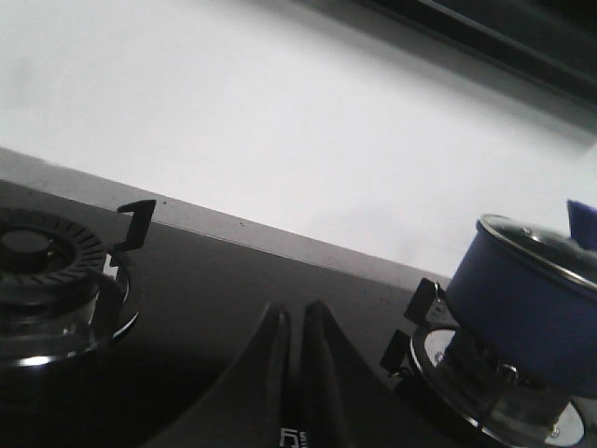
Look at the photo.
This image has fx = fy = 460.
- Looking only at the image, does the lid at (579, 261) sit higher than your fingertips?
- Yes.
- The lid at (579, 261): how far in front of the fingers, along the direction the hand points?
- 214 millimeters from the fingertips.
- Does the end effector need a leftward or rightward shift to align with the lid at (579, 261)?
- Right, I think.
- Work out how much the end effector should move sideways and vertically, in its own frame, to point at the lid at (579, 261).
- Move the gripper 216 millimeters right and 92 millimeters down.
